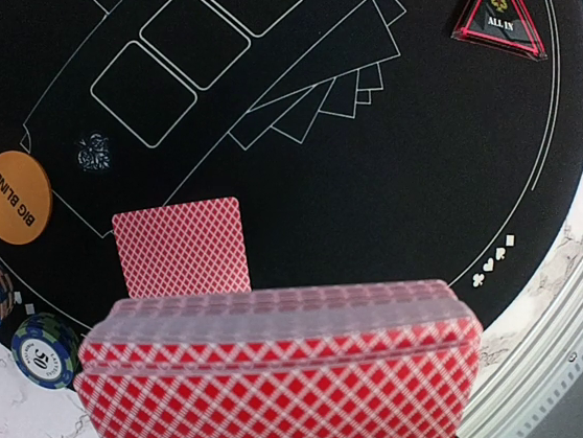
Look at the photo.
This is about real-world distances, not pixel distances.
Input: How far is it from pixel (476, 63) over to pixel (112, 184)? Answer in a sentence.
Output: The straight-line distance between pixel (476, 63) and pixel (112, 184) is 20.1 centimetres.
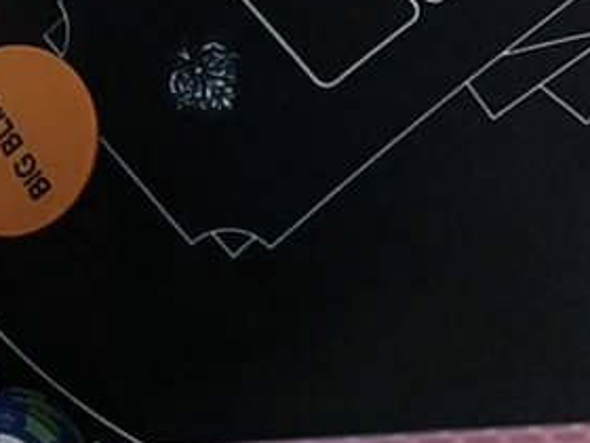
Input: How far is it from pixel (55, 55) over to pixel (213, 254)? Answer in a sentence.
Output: The straight-line distance between pixel (55, 55) and pixel (213, 254) is 6.6 centimetres.
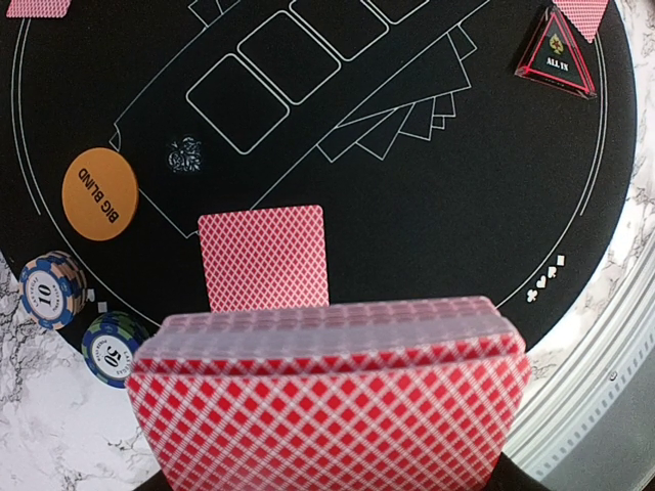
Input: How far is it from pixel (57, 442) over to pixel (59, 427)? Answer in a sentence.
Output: The straight-line distance between pixel (57, 442) and pixel (59, 427) is 2.1 centimetres.
